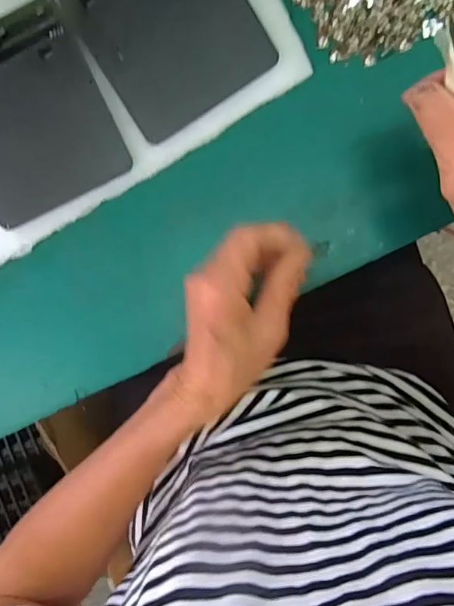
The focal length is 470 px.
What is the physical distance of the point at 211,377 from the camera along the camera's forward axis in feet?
0.98

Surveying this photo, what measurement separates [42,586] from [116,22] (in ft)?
1.27

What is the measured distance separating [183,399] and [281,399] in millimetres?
119

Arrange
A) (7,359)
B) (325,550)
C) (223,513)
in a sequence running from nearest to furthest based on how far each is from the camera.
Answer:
(325,550)
(223,513)
(7,359)

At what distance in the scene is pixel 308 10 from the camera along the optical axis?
341 millimetres

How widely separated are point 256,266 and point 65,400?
0.626 feet

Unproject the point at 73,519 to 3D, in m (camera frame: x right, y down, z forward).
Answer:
(-0.102, 0.144, 0.310)

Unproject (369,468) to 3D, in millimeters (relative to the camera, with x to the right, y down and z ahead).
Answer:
(96, 112, 327)

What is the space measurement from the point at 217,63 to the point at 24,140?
15.3 centimetres

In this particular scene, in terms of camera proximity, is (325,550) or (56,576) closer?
(325,550)

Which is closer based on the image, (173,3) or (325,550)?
(325,550)

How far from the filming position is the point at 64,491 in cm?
32.4

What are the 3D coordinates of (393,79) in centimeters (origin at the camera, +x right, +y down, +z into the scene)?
(11.8, -15.9, 34.3)

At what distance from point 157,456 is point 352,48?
0.32m

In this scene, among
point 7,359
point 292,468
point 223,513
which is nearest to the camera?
point 223,513

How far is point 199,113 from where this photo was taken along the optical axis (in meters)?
0.35

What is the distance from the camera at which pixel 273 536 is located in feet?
0.87

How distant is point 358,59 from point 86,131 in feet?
0.67

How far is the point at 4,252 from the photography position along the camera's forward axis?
0.35m

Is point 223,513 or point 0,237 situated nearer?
point 223,513

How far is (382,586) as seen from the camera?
22.0 centimetres

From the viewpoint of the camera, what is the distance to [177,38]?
0.34 metres

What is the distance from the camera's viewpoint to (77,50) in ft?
1.10
